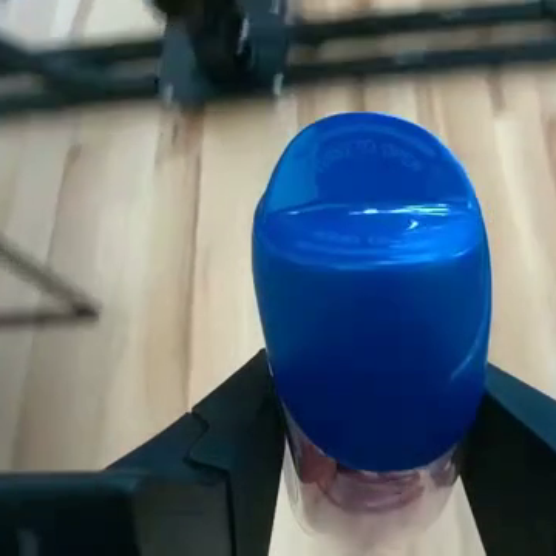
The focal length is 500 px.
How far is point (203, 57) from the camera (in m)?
0.456
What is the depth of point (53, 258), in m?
0.453
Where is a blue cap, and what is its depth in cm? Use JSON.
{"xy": [374, 272], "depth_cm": 6.7}
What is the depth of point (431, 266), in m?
0.068
